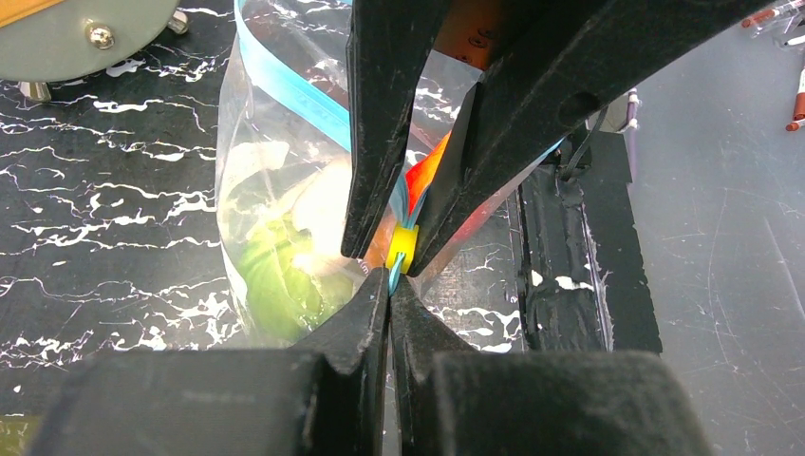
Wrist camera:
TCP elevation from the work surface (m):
0.218
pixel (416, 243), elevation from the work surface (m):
0.237
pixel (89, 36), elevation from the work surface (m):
0.061
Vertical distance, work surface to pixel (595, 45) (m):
0.309
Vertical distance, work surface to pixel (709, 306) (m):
0.000
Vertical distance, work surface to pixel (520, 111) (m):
0.290
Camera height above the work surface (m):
0.363
